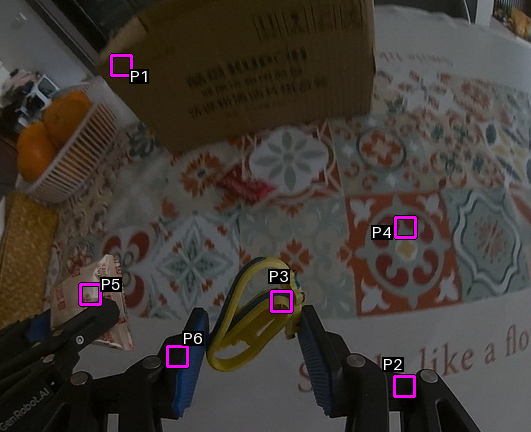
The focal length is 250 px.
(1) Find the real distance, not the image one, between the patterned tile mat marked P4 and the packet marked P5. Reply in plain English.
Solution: Straight-line distance, the patterned tile mat marked P4 to the packet marked P5: 23.6 centimeters.
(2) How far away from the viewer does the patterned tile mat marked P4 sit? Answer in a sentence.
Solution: The patterned tile mat marked P4 lies at roughly 18.6 centimeters from the camera.
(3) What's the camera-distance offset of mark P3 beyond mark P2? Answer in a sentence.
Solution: Taking mark P2 as the reference, mark P3 is farther away by 4.4 centimeters.
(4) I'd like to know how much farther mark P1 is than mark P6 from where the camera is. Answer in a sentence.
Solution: Mark P1 sits deeper in the scene than mark P6, by 8.8 centimeters.
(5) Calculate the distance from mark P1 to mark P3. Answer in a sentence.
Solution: The distance of mark P1 from mark P3 is about 21.4 centimeters.
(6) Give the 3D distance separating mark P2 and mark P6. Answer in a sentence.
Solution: The segment joining mark P2 and mark P6 has a length of 7.7 centimeters.
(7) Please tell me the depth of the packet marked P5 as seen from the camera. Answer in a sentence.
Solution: The distance between the camera and the packet marked P5 comes out to 12.6 centimeters.
